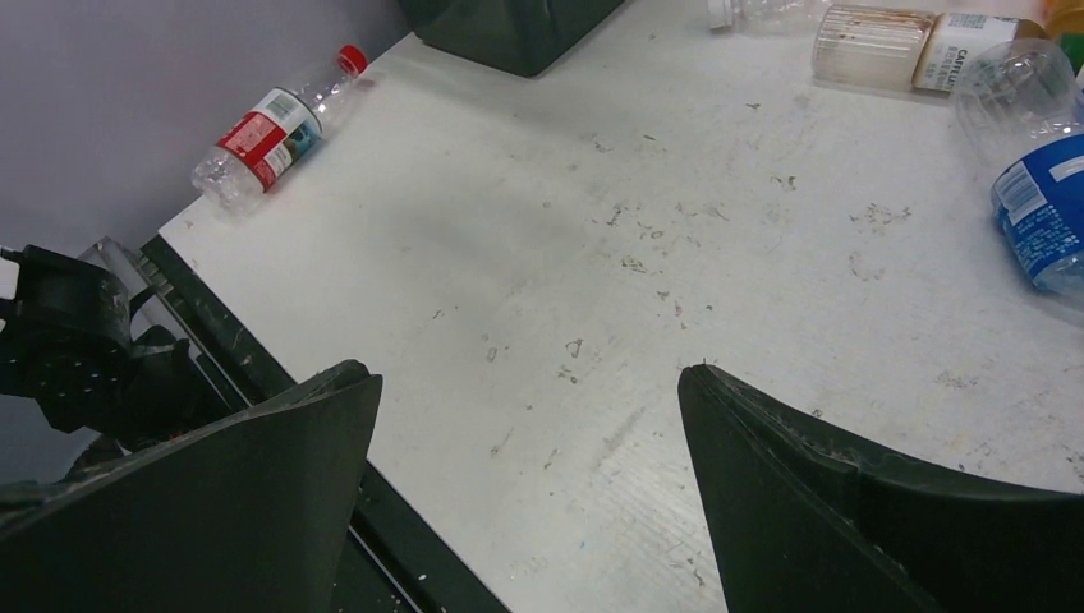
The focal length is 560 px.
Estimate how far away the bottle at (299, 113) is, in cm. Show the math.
True size ≈ 23.2 cm
Endpoints: (207, 196), (363, 56)
Apparent size = √((363 - 207)² + (196 - 56)²) = 210 px
Depth = focal length · true size / apparent size = 560 · 23.2 / 210 = 61.9 cm
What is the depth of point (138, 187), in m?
0.593
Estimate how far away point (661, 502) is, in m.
0.311
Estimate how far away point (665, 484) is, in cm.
31.6
